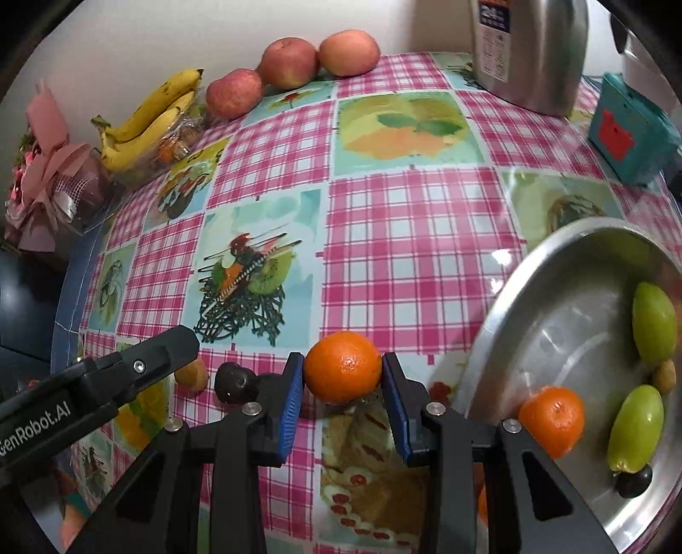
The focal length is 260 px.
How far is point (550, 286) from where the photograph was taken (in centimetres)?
10.4

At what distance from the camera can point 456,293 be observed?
0.439ft

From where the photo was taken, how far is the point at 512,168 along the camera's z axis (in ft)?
0.47

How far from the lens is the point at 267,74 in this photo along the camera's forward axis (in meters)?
0.24

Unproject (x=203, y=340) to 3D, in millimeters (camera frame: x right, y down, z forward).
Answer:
(-100, 35, 172)

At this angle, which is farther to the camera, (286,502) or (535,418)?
(286,502)

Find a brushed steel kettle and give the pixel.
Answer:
[529, 51]

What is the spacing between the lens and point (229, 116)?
26.6 cm

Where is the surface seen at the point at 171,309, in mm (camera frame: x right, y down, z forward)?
(-146, 14, 193)

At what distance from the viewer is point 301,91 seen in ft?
0.83

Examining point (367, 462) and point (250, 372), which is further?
point (250, 372)

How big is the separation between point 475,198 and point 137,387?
0.688 ft

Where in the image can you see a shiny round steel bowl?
[554, 315]

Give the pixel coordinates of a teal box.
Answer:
(627, 134)

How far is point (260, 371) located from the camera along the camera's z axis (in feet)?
0.50

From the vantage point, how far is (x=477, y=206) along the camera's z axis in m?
0.14

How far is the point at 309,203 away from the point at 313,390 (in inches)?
5.10

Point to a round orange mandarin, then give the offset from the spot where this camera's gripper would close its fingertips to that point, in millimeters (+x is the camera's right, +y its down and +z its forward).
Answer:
[343, 367], offset (0, -6, -23)

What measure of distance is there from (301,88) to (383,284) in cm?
29.2

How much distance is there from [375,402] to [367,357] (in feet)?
0.12

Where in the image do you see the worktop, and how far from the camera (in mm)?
(418,239), 149 mm

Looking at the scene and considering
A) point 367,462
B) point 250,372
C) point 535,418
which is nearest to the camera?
point 535,418
